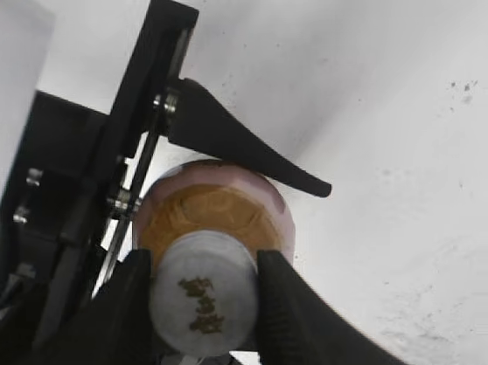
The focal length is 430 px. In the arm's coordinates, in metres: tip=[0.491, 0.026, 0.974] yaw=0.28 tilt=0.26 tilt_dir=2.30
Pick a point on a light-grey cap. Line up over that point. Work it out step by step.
Light-grey cap: pixel (201, 294)
Spot straight below the gripper: (206, 283)
Error right in the picture ≈ 0.000 m
Error up in the picture ≈ 0.004 m
Picture right, in the arm's axes = (cos(yaw), sin(yaw)) = (cos(0.28), sin(0.28)) = (0.961, 0.276)
Picture up, in the arm's axes = (-sin(yaw), cos(yaw)) = (-0.276, 0.961)
Move = error right × picture right + error up × picture up = 0.000 × (0.961, 0.276) + 0.004 × (-0.276, 0.961) = (-0.001, 0.004) m
Goal = tip + move = (0.491, 0.026) + (-0.001, 0.004) = (0.490, 0.030) m
Distance to move = √((-0.001)² + 0.004²) = 0.004 m
Lined up to begin with (within 0.02 m)? 0.004 < 0.02, so yes
